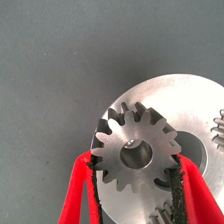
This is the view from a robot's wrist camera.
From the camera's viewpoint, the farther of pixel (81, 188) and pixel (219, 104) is pixel (219, 104).
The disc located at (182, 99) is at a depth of 5.3 inches.
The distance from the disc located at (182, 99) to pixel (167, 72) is 0.9 inches.
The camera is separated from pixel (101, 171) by 5.1 inches.
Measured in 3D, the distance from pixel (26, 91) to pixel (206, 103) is 5.2 inches.
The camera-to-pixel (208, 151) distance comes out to 5.6 inches.
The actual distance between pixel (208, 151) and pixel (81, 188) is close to 4.4 inches.
